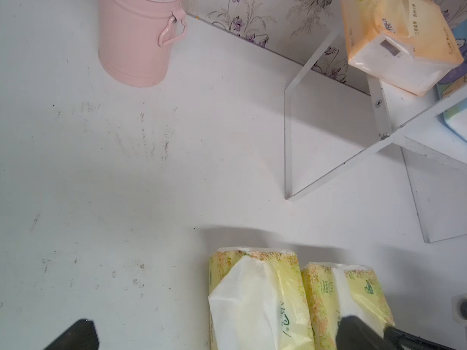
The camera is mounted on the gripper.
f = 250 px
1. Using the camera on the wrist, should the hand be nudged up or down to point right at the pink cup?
up
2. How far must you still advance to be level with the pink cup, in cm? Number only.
24.7
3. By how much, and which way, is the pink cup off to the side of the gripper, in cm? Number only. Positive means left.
8.3
